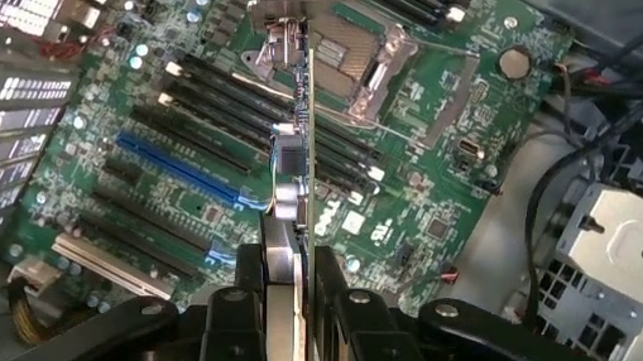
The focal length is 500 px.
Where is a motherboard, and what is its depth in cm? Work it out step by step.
Pixel: (145, 193)
Endpoints: (89, 41), (473, 226)
Size in the image = sqrt((473 - 89)^2 + (226 - 41)^2) = 426 px
Actual size ≈ 28.8 cm
Depth = focal length * actual size / size in the image = 500 * 28.8 / 426 = 33.8 cm
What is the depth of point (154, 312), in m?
0.099
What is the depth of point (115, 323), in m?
0.094
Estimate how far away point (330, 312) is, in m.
0.109
